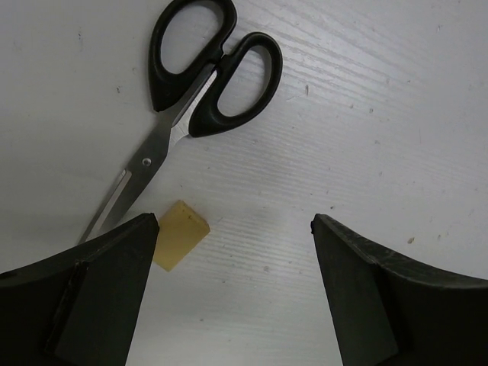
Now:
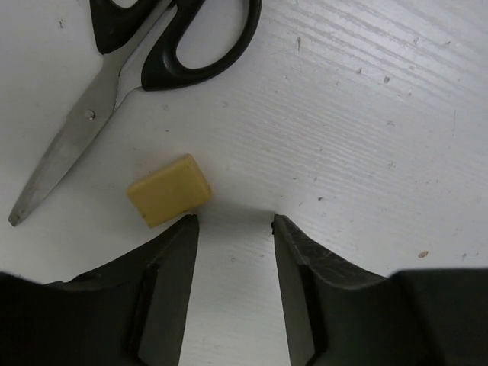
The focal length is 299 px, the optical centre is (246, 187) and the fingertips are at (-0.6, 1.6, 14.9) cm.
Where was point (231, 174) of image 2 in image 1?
[262, 197]
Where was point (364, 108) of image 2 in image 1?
[357, 133]
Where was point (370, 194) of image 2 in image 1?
[368, 199]
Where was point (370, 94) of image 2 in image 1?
[361, 122]
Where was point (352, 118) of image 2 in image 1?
[350, 142]
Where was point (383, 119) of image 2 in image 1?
[371, 140]
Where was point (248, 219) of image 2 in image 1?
[277, 231]
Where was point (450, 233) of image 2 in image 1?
[427, 220]
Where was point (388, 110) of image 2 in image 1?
[374, 132]
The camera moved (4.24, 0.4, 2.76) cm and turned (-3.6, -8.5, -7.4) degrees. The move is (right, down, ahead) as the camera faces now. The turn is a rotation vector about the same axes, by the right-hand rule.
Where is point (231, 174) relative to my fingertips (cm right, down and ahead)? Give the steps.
Same point in image 1: (262, 197)
Lens distortion: small
With the camera's turn undone = (262, 197) rotated by (3.6, 8.5, 7.4) degrees = (307, 183)
Disparity in x = 307 - 231 = 76 px
Pixels from centre = 307 - 246 = 61 px
Depth = (focal length · move right - pixels from centre · move ahead) / disparity = (299 · 4.24 - 61 · 2.76) / 76 = (1267.76 - 168.36) / 76 = 1099.4 / 76 = 14.5 cm
Right of the camera = (x - centre x) · depth / focal length = (231 - 246) · 14.5 / 299 = -0.7 cm
Down from the camera = (y - centre y) · depth / focal length = (174 - 187) · 14.5 / 299 = -0.6 cm
From the fingertips = (right, down, depth) - fingertips = (-0.7, -0.6, 14.5) - (-0.6, 1.6, 14.9) = (-0.1, -2.2, -0.4) cm
Would closing now pinch that exact spot? maybe
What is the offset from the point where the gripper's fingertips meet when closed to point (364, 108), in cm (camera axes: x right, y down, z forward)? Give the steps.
Same point in image 1: (357, 133)
Lens distortion: small
With the camera's turn undone = (357, 133) rotated by (3.6, 8.5, 7.4) degrees = (421, 128)
Disparity in x = 421 - 364 = 57 px
Pixels from centre = 421 - 246 = 175 px
Depth = (focal length · move right - pixels from centre · move ahead) / disparity = (299 · 4.24 - 175 · 2.76) / 57 = (1267.76 - 483) / 57 = 784.76 / 57 = 13.8 cm
Right of the camera = (x - centre x) · depth / focal length = (364 - 246) · 13.8 / 299 = 5.4 cm
Down from the camera = (y - centre y) · depth / focal length = (108 - 187) · 13.8 / 299 = -3.6 cm
From the fingertips = (right, down, depth) - fingertips = (5.4, -3.6, 13.8) - (-0.6, 1.6, 14.9) = (6.0, -5.2, -1.1) cm
Would closing now pinch that exact spot? no
